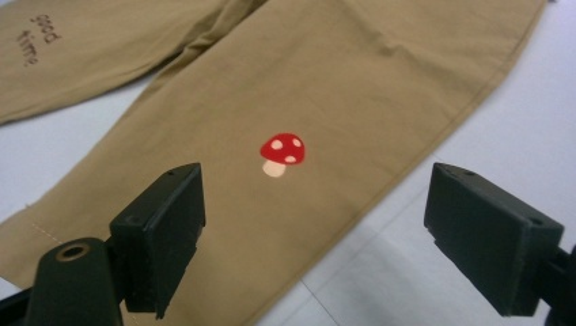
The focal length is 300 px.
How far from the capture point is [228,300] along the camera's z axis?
0.13m

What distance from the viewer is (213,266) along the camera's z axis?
5.40 inches

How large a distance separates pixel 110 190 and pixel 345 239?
128 mm

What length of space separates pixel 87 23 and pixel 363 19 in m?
0.21

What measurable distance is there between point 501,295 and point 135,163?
169 mm

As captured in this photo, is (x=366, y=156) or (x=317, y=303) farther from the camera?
(x=366, y=156)

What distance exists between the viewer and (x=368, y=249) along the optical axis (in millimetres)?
137

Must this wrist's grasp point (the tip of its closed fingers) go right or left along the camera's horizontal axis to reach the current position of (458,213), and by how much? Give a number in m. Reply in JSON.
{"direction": "right", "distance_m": 0.039}

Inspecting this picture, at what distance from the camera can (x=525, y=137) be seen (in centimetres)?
15.8

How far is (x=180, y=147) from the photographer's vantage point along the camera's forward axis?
168 mm

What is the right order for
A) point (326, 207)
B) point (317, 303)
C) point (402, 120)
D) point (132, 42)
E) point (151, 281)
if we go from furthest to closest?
point (132, 42)
point (402, 120)
point (326, 207)
point (317, 303)
point (151, 281)

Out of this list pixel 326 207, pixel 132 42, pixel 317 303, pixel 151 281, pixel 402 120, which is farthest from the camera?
pixel 132 42

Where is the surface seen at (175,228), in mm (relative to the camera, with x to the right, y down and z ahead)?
(-29, 17, 76)

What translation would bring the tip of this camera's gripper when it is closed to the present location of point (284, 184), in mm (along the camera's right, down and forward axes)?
(-10, 5, 43)

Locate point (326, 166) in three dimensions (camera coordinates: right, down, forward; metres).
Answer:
(0.021, 0.002, 0.159)

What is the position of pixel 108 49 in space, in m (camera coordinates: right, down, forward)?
(-0.134, -0.085, 0.219)

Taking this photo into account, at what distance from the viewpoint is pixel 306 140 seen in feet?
0.54

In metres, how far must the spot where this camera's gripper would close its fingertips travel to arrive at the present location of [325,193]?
0.04

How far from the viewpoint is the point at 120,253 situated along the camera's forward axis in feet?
0.21

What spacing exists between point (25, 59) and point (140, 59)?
88mm

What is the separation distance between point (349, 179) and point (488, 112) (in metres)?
0.09

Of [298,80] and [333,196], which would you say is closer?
[333,196]

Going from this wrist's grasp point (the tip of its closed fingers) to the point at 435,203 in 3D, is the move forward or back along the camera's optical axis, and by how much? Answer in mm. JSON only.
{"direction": "back", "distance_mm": 20}

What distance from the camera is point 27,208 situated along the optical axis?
0.16 meters

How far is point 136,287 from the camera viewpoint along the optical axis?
67 mm

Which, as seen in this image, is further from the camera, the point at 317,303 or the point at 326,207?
the point at 326,207

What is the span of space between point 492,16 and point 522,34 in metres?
0.02
